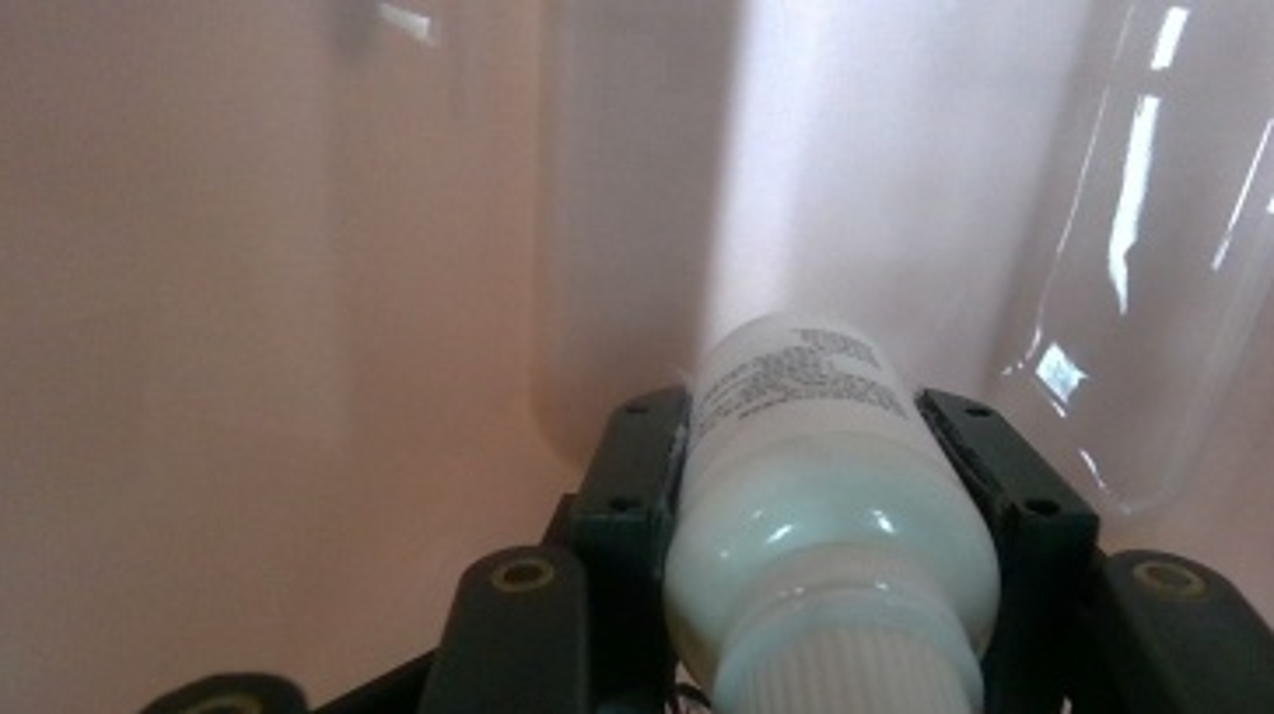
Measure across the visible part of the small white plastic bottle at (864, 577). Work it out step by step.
True size ≈ 3.3 cm
Opposite edges: (666, 577), (995, 577)
Size in pixels = 995 − 666 = 329 px
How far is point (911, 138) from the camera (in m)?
0.138
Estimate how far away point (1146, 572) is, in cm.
7.3
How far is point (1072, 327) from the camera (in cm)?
15.1
